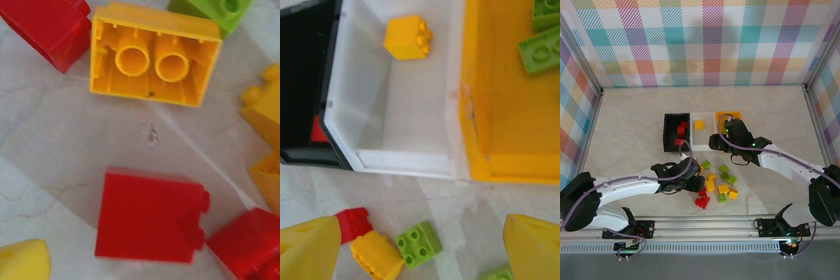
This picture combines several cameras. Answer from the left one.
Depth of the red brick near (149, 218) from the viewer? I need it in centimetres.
11.0 centimetres

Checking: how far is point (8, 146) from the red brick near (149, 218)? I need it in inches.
2.8 inches

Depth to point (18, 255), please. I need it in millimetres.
80 millimetres

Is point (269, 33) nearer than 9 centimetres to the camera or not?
no

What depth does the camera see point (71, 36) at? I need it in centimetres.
10.9 centimetres

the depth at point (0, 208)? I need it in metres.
0.134 metres

